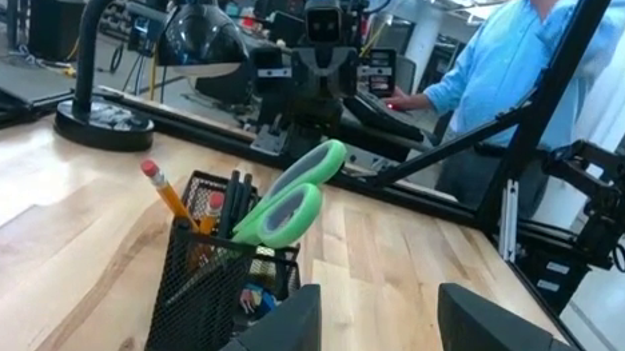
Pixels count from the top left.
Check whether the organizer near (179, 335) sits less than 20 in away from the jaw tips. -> yes
